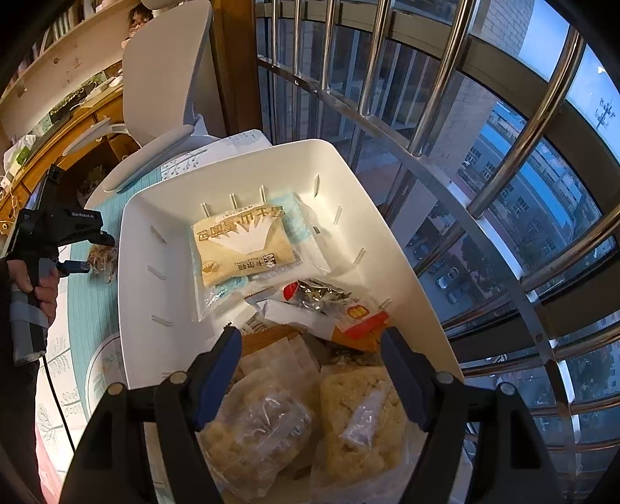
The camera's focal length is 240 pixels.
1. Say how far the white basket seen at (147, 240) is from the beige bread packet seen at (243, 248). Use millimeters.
125
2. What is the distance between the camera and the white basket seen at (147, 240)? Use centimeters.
23.4
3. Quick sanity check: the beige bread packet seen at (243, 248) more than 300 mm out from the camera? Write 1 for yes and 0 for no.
0
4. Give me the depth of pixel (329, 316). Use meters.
0.194
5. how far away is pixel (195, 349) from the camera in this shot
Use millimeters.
224
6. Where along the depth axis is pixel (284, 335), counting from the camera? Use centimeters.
18.2
